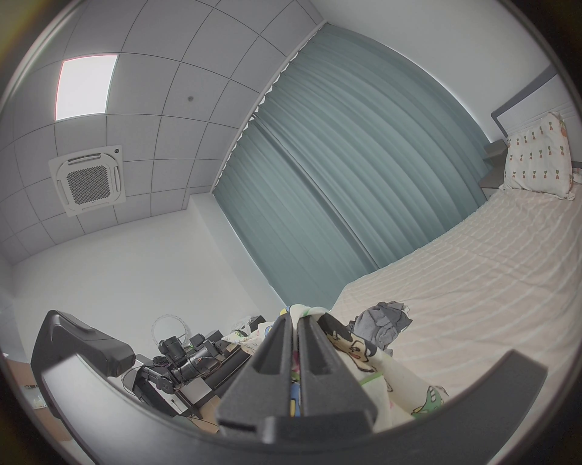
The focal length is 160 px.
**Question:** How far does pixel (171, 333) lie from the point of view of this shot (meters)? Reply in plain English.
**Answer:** The camera sees pixel (171, 333) at a depth of 1.548 m.

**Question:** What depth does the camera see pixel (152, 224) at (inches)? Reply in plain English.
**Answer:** The range from the camera to pixel (152, 224) is 85.3 in.

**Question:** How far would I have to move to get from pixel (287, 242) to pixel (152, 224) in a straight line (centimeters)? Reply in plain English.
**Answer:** The estimated distance from pixel (152, 224) to pixel (287, 242) is 235.3 cm.

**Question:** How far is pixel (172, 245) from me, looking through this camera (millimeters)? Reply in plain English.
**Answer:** Along the camera's viewing axis, pixel (172, 245) is 2234 mm out.

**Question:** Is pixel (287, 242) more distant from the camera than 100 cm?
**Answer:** Yes

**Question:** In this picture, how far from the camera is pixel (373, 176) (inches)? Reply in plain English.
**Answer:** Measured from the camera, pixel (373, 176) is 52.7 in away.

